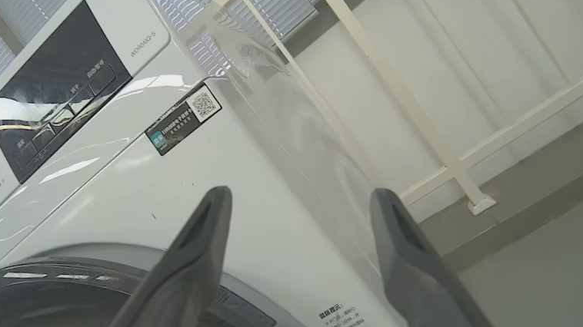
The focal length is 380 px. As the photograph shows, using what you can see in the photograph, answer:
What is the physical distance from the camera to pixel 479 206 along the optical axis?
1134 millimetres

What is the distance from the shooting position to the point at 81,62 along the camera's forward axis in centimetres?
29.2

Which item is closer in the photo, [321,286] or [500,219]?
[321,286]

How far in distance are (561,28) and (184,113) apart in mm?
1107

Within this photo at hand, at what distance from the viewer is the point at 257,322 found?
283mm

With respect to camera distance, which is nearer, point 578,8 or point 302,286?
point 302,286

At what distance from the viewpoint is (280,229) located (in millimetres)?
284

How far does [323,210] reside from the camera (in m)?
0.310

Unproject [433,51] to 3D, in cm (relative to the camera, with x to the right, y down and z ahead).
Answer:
(39.0, -31.2, 103.6)

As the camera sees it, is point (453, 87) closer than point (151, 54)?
No

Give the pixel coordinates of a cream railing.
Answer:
(369, 45)

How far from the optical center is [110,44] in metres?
0.283

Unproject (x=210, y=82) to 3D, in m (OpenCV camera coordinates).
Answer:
(-0.059, -0.059, 0.270)

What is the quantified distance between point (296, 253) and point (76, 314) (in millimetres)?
197

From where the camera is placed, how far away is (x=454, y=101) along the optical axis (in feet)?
3.538

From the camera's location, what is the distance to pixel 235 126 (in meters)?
0.270

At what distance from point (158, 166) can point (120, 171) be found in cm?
3.4

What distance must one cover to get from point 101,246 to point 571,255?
3.236ft
